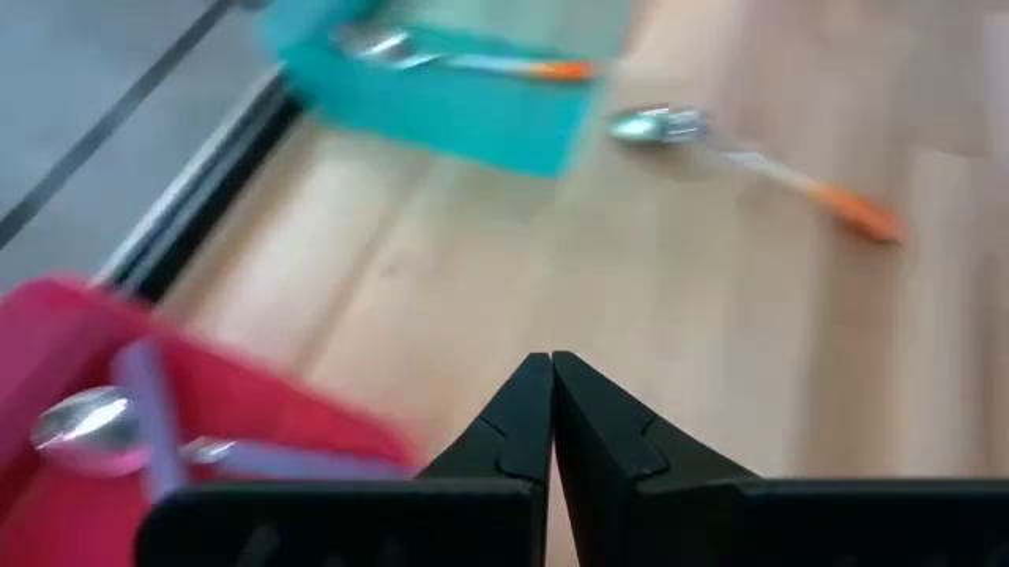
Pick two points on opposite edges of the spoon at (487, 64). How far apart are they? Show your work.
Physical size ≈ 16.4 cm
Opposite edges: (331, 38), (583, 80)
Size in the image = √((583 − 331)² + (80 − 38)²) = 255 px
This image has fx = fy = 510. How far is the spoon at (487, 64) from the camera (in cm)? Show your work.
Distance from the camera = focal length × physical size ÷ size in the image = 510 × 16.4 ÷ 255 = 32.8 cm
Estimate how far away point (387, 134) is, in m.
0.310
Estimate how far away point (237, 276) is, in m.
0.274
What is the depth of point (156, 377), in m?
0.233
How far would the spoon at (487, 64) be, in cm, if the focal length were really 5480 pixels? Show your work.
Distance from the camera = focal length × physical size ÷ size in the image = 5480 × 16.4 ÷ 255 = 352.4 cm
